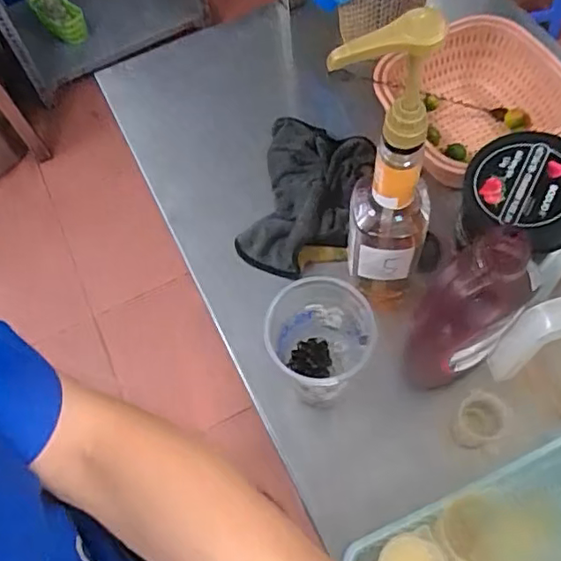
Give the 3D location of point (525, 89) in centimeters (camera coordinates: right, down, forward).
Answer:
(31.1, -24.3, 72.4)

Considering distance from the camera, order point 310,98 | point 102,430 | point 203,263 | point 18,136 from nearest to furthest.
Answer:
1. point 102,430
2. point 203,263
3. point 310,98
4. point 18,136

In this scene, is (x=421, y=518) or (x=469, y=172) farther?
(x=469, y=172)

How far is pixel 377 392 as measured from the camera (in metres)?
0.67

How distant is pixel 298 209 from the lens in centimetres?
70.0

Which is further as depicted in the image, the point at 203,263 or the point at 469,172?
the point at 203,263

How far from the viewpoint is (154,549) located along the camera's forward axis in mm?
369

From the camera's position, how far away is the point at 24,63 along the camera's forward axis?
1.70 metres

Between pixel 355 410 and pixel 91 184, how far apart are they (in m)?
1.40

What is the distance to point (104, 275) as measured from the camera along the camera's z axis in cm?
191.6

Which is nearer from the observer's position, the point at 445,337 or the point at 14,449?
the point at 14,449

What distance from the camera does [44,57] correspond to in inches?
67.23

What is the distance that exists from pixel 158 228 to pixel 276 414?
4.300ft

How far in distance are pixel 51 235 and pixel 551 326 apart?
168.8 centimetres

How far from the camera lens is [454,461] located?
0.65 m

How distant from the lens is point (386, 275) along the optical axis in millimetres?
569

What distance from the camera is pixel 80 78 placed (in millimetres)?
1743

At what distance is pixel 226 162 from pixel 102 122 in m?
1.15

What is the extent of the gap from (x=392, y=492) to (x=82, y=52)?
156.4cm

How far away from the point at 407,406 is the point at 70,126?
60.00 inches

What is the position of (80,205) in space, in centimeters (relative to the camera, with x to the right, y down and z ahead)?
(-62.5, -23.6, 183.8)

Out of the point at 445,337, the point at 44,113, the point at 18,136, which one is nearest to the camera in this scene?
the point at 445,337

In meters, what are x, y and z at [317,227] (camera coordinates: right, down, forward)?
(0.044, -0.063, 0.681)
